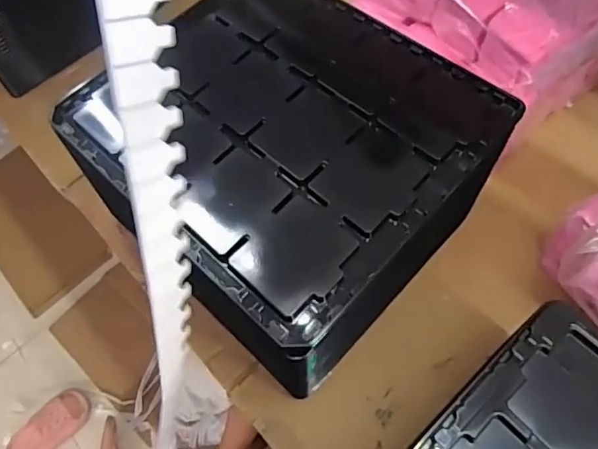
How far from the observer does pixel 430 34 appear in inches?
28.30

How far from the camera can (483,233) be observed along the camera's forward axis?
2.292 feet

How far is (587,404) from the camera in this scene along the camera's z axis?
0.478m

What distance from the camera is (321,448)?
617mm

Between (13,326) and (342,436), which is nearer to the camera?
(342,436)

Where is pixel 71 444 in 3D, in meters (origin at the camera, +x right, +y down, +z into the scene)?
(-0.558, 0.532, 1.311)

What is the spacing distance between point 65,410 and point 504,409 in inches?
46.27

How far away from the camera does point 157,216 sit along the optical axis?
0.276 meters

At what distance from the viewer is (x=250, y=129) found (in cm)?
53.2

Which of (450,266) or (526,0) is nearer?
(526,0)

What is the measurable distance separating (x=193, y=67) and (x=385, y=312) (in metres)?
0.369

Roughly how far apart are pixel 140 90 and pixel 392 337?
50.2 cm

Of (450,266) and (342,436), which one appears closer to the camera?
(342,436)

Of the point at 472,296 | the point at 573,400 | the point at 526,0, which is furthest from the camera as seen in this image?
the point at 472,296

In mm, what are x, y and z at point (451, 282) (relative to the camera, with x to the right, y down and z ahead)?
(188, 69, 682)

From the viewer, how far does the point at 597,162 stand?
776 mm

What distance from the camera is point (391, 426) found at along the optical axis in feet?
2.068

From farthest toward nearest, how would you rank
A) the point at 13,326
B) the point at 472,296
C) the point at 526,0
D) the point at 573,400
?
the point at 13,326 → the point at 472,296 → the point at 526,0 → the point at 573,400

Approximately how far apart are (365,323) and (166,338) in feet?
1.201

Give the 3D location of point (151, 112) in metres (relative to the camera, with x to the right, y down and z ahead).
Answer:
(-0.069, -0.053, 0.240)

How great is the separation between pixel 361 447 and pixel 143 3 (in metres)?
0.550

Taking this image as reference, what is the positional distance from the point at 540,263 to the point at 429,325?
0.523 ft

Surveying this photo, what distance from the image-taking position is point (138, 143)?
24.3 centimetres
